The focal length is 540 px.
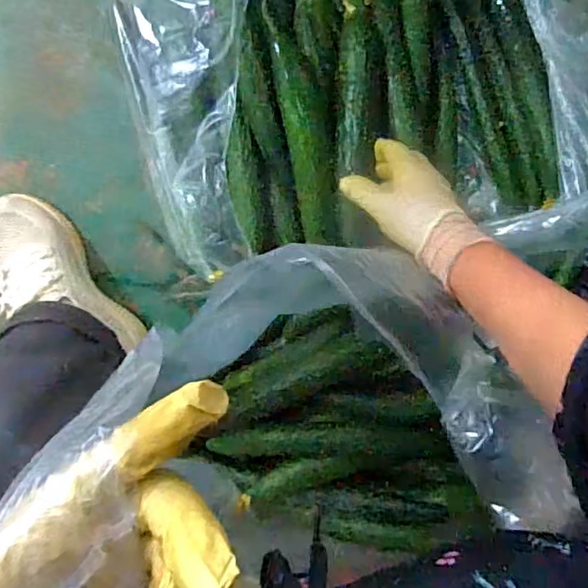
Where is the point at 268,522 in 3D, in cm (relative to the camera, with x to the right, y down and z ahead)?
(-1.9, 21.9, 57.4)

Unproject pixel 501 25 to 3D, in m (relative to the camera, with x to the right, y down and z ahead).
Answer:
(0.236, -0.307, 0.556)

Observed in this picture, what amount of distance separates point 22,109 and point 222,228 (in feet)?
1.156

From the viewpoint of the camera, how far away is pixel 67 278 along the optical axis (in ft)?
2.076

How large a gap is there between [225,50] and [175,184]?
13.1 cm

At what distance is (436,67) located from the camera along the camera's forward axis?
1.917 ft

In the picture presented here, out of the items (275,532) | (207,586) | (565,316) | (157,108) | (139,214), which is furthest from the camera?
(139,214)

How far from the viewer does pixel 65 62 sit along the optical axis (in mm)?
670

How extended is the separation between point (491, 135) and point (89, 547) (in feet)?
1.849

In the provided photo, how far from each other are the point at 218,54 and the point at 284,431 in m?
0.370

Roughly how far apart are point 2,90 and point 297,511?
23.39 inches

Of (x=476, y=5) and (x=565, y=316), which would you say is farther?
(x=476, y=5)

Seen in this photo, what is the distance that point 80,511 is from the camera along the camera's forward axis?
228mm

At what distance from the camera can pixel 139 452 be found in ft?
0.749

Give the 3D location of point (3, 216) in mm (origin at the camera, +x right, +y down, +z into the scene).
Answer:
(-315, -94, 658)

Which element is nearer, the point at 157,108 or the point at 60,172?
the point at 157,108

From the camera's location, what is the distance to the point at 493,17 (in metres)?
0.557

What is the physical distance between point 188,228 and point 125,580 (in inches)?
13.18

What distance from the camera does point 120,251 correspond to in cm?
68.4

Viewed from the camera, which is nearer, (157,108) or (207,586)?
(207,586)

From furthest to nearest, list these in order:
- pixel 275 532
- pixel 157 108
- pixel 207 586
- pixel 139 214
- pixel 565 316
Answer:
pixel 139 214 > pixel 275 532 > pixel 157 108 > pixel 565 316 > pixel 207 586

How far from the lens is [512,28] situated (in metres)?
0.552

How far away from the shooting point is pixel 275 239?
56.9 centimetres
